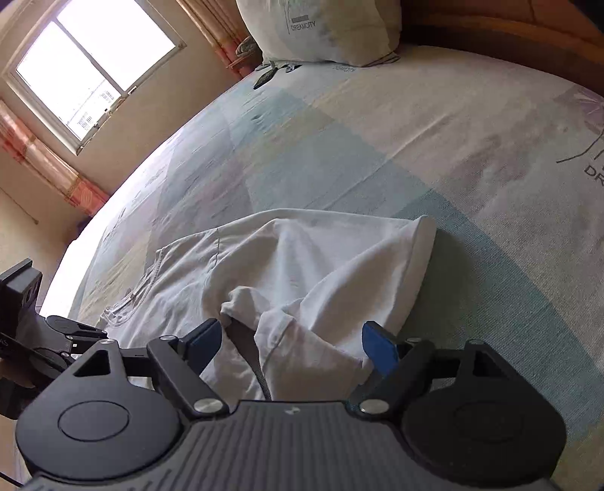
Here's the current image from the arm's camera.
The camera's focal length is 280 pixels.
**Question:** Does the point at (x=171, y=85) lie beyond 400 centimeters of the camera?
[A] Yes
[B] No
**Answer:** B

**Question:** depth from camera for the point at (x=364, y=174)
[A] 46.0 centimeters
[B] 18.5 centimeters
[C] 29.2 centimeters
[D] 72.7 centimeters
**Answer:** C

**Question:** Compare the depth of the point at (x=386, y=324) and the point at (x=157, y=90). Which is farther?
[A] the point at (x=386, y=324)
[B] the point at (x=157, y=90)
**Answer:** B

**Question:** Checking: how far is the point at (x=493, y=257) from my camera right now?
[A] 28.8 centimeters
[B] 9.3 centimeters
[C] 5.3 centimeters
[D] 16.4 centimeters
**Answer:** D

